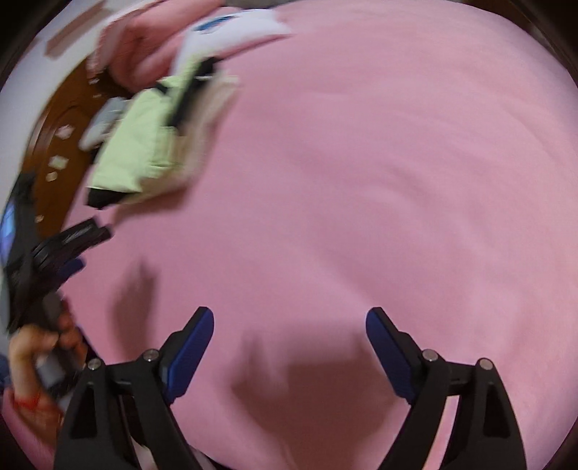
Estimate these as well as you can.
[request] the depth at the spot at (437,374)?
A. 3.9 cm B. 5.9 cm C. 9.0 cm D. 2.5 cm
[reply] B. 5.9 cm
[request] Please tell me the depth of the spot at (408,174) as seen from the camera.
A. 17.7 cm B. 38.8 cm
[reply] A. 17.7 cm
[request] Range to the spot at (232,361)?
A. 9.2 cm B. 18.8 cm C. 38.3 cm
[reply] B. 18.8 cm
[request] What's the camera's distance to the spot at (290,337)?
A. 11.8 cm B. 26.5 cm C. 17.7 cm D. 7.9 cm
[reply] C. 17.7 cm
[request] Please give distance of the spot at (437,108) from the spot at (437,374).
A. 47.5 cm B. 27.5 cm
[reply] B. 27.5 cm
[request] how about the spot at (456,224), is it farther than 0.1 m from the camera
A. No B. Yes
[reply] B. Yes
